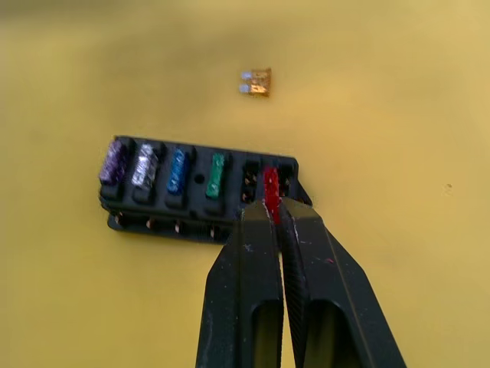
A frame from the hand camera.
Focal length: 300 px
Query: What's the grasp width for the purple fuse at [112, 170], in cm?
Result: About 1.0 cm
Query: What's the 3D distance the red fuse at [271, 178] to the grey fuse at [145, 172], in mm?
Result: About 58 mm
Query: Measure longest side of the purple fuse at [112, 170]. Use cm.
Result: About 2.0 cm
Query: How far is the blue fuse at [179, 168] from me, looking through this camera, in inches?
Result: About 5.4 in
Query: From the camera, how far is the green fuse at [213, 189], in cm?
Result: About 13.3 cm
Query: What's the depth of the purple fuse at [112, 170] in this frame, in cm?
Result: About 13.5 cm
